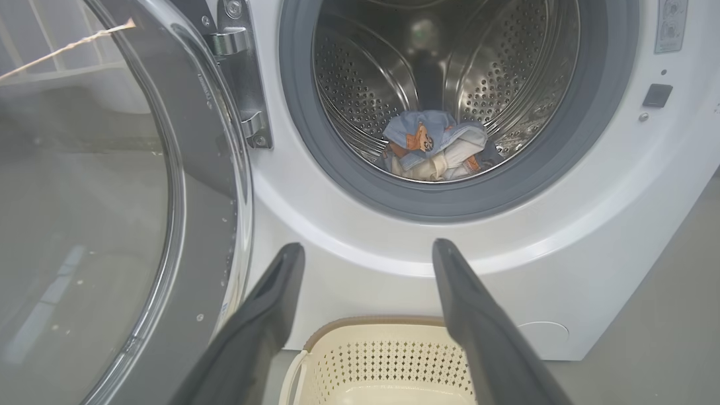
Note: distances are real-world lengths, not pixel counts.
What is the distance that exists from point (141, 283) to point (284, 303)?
197mm

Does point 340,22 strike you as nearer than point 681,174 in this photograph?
No

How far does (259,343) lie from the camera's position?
0.07 meters

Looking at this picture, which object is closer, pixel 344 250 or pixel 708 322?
pixel 344 250

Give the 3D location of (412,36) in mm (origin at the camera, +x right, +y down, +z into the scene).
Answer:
(96, -300, 565)

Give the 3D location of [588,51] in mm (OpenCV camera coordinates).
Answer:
(217, -144, 285)

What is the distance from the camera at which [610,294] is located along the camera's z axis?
0.40m

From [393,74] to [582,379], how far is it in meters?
0.60

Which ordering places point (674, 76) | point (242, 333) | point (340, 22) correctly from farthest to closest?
point (340, 22)
point (674, 76)
point (242, 333)

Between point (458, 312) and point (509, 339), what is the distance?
1.4 centimetres

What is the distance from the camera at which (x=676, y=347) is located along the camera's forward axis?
528 millimetres

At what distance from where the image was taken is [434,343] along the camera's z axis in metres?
0.46

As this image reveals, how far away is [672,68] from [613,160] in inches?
3.82

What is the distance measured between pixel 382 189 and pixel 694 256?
87.7 centimetres

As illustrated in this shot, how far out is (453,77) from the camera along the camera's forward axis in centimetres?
59.2

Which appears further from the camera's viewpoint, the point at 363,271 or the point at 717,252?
the point at 717,252

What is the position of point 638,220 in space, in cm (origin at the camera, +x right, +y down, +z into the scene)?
(31.0, 2.0, 33.6)

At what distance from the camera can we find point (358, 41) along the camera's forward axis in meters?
0.55

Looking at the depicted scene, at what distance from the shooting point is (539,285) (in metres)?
0.40

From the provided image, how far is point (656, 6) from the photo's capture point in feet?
0.77

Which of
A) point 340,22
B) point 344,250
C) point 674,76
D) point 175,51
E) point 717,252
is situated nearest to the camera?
point 175,51

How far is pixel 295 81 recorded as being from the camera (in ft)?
0.99

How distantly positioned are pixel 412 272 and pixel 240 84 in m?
0.29
